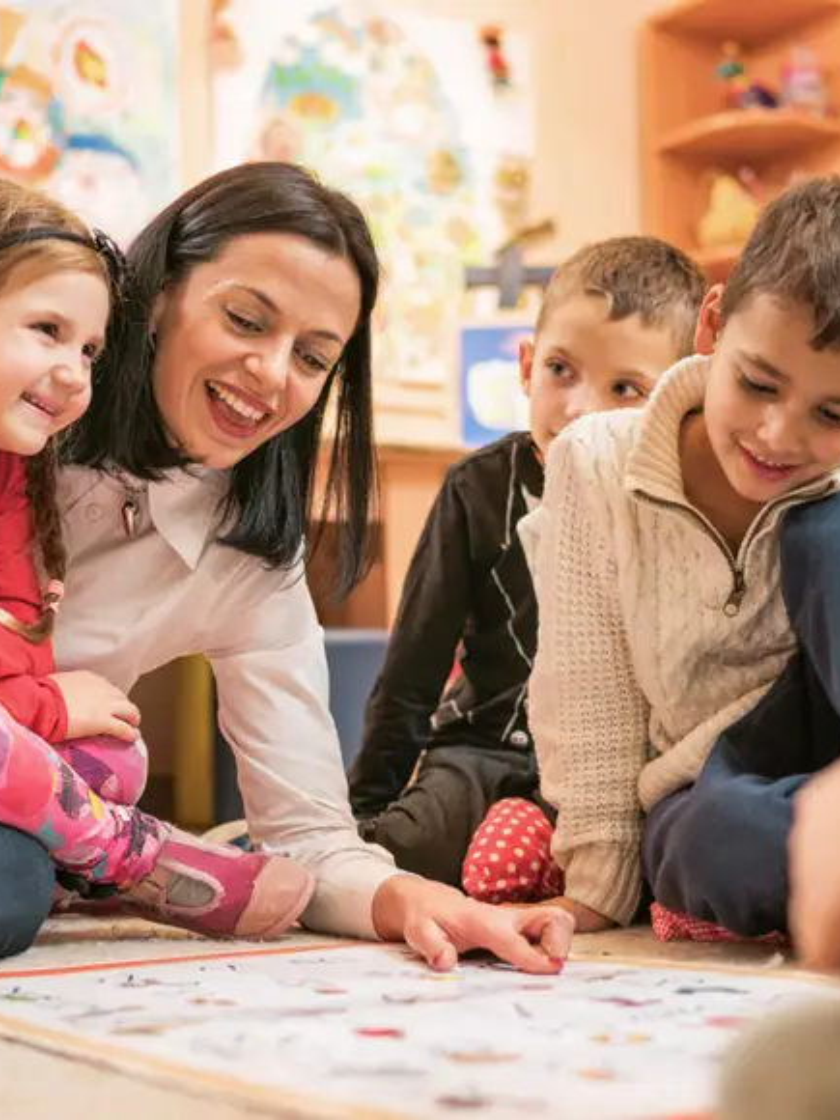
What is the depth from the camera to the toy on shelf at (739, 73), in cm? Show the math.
Edge pixels: (723, 44), (777, 107)
True span parallel to the image plane ≈ 16.0 cm
Apparent span = √((777 - 723)² + (107 - 44)²) = 83 px
Focal length ≈ 1630 px
Depth = focal length · true span / apparent span = 1630 · 16.0 / 83 = 314.2 cm
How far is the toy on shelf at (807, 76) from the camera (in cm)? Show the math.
Edge pixels: (800, 44), (809, 113)
True span parallel to the image plane ≈ 13.1 cm
Apparent span = √((809 - 800)² + (113 - 44)²) = 70 px
Depth = focal length · true span / apparent span = 1630 · 13.1 / 70 = 305.0 cm
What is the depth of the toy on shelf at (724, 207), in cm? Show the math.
Edge pixels: (734, 175), (709, 250)
True span parallel to the image plane ≈ 15.0 cm
Apparent span = √((734 - 709)² + (250 - 175)²) = 79 px
Depth = focal length · true span / apparent span = 1630 · 15.0 / 79 = 309.5 cm
